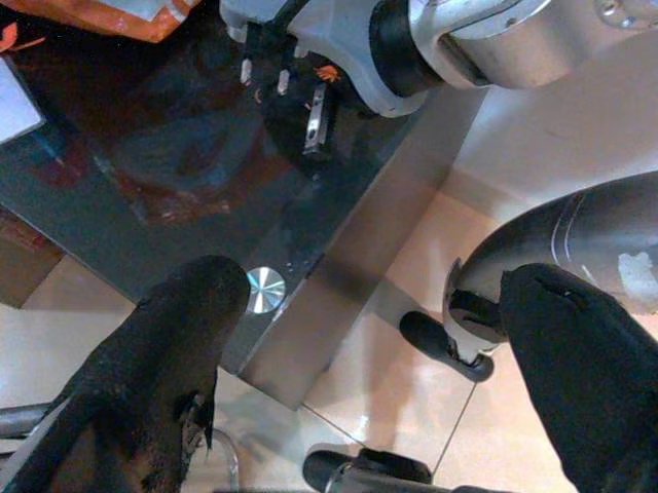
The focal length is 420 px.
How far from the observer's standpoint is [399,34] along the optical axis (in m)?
0.18

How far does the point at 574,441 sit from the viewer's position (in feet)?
0.24

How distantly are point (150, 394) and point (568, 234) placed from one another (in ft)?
1.09

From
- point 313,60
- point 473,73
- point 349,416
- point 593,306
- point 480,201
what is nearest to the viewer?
point 593,306

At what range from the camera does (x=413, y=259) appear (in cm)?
82.3

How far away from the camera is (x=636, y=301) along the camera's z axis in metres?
0.28

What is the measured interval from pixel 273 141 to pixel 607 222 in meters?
0.24

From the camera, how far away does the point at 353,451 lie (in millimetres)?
697

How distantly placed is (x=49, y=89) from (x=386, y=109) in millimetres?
247

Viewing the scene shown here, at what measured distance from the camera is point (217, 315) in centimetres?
8.4

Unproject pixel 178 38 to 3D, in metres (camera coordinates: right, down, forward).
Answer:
(-0.121, -0.161, 0.317)

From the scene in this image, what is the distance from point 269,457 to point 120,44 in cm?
63.3

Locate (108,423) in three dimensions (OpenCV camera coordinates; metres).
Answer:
(-0.031, 0.024, 0.056)

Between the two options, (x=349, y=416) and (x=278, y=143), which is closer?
(x=278, y=143)

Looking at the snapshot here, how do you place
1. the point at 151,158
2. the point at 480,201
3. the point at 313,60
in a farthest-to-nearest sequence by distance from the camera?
the point at 480,201 → the point at 151,158 → the point at 313,60

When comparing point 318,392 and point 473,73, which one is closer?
point 473,73

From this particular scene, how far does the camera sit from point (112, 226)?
0.26 metres

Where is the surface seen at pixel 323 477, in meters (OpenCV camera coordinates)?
(-0.019, 0.350, 0.634)

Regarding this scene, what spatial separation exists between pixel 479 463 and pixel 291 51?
700 mm

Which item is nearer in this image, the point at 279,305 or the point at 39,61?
the point at 279,305

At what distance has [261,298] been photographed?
0.778ft

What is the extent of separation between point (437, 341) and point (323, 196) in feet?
1.78

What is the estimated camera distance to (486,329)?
18.51 inches
